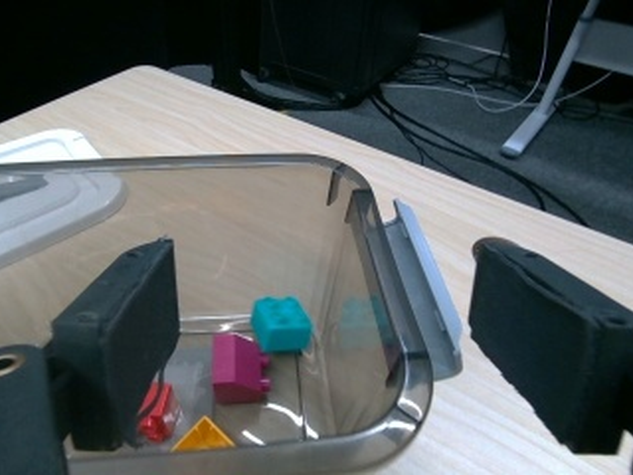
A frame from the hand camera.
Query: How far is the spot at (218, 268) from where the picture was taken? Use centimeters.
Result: 28.3 cm.
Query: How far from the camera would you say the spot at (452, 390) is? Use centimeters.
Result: 28.7 cm.
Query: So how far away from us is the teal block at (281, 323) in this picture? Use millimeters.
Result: 281 mm.
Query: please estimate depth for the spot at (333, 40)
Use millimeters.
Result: 1696 mm.
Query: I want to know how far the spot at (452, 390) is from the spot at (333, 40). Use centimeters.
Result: 165.9 cm.
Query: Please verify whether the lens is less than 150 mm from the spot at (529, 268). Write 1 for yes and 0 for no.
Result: 1
